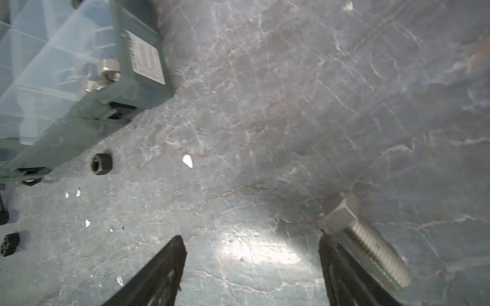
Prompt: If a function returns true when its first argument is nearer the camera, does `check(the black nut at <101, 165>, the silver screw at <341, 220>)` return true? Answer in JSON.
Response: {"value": "no"}

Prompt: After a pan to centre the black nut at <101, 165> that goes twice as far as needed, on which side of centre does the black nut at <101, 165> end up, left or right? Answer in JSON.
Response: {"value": "right"}

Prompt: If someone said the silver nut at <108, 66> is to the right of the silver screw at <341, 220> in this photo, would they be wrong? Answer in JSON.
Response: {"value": "yes"}

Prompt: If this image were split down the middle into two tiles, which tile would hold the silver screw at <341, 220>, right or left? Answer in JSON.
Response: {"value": "right"}

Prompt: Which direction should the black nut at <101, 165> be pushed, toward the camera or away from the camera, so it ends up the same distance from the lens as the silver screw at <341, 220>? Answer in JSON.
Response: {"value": "toward the camera"}

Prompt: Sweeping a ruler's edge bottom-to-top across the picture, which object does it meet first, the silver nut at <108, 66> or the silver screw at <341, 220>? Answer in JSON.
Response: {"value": "the silver screw"}

